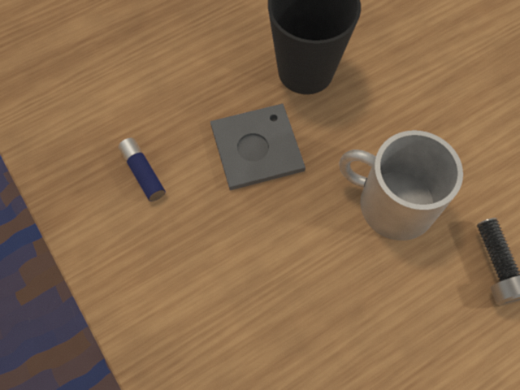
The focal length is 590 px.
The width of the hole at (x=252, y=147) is 0.031 metres.
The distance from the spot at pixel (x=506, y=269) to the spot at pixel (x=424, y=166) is 0.115 metres.
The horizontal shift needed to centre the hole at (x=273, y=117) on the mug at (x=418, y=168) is 0.149 metres.
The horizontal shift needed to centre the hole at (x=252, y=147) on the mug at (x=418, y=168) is 0.151 metres.
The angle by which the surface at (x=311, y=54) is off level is 83°.
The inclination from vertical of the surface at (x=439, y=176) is 0°.
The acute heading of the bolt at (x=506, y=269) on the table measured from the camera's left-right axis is 76°.
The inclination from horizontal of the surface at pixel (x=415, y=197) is 0°.
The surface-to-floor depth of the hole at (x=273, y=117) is 0.007 metres.
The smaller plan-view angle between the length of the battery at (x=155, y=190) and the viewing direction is 32°.
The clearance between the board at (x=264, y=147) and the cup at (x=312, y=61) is 0.021 metres.
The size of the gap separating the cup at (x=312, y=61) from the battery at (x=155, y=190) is 0.160 metres.
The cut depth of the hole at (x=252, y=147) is 0.005 metres.
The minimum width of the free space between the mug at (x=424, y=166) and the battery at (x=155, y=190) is 0.165 metres.
